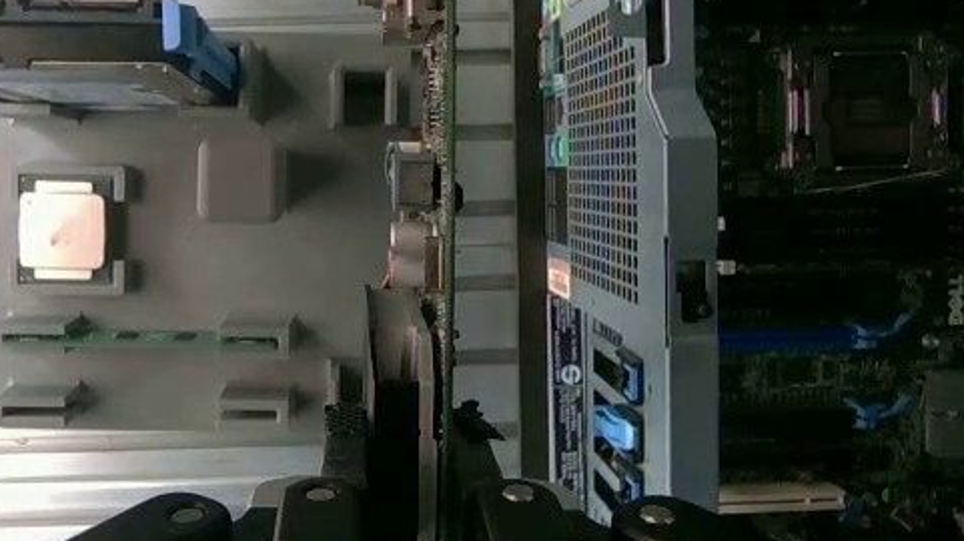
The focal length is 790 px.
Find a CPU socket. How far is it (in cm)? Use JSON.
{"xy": [862, 101], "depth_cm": 39.9}
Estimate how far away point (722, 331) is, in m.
0.403
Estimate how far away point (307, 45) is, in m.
0.410
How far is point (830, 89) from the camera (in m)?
0.399
